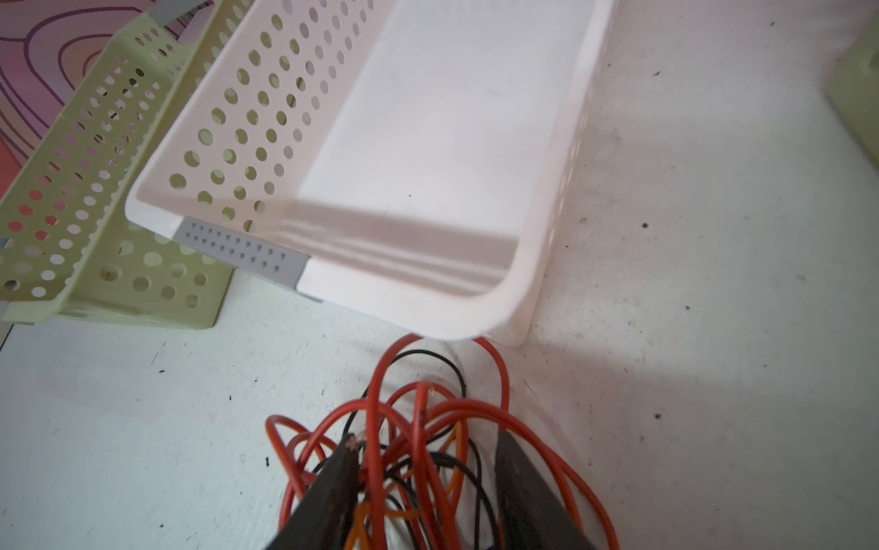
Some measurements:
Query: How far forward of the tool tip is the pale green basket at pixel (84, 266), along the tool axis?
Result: About 3.3 in, forward only.
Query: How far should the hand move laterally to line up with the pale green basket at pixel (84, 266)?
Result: Best guess: 6.8 in left.
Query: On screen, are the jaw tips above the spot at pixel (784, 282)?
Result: No.
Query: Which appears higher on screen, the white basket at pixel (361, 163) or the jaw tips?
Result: In the photo, the white basket at pixel (361, 163) appears higher than the jaw tips.
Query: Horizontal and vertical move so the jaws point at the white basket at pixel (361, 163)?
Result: Roughly 1.6 in left and 2.1 in up.
